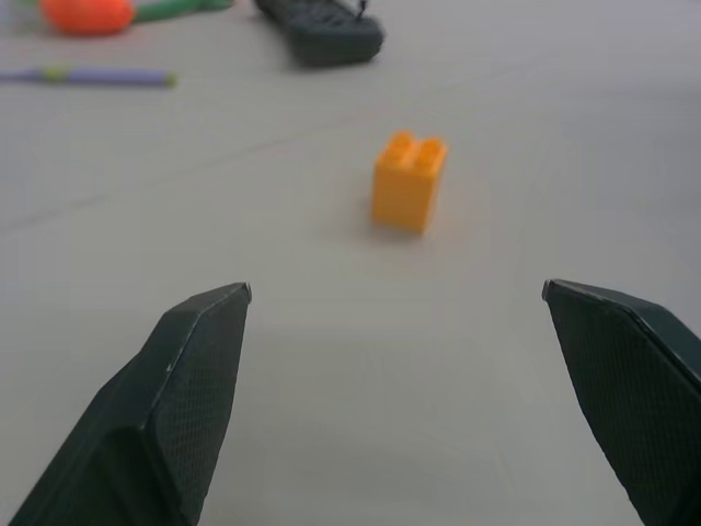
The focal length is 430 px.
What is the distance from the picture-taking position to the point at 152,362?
6.4cm

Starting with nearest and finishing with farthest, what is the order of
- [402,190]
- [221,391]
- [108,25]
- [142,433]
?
[142,433], [221,391], [402,190], [108,25]

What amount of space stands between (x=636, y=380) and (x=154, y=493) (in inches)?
2.98

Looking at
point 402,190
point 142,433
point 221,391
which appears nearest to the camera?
point 142,433

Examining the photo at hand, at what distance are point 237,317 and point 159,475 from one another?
1.47 inches

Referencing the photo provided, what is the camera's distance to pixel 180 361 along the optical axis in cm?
6.5

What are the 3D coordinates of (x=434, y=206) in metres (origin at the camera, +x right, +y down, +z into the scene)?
(0.044, -0.031, 0.228)

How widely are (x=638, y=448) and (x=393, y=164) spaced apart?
16.4 centimetres

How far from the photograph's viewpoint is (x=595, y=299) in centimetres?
8.2

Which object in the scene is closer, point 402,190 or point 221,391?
point 221,391

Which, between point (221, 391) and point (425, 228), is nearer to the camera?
point (221, 391)

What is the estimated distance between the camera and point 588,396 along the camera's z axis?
0.269ft

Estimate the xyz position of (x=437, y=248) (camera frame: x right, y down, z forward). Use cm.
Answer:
(4.2, -0.8, 20.9)

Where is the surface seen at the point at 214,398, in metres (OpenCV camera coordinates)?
(-0.024, 0.023, 0.075)

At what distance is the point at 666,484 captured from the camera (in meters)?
0.06

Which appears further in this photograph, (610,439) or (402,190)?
(402,190)

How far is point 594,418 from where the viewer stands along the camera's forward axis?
0.08 metres

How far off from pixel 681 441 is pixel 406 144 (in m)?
0.18

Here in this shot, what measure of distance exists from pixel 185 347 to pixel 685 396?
2.89 inches

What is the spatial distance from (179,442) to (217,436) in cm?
1.4

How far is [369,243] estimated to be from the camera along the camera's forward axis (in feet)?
0.69

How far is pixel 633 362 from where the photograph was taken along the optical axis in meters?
0.07

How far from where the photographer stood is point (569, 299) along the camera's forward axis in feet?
0.30
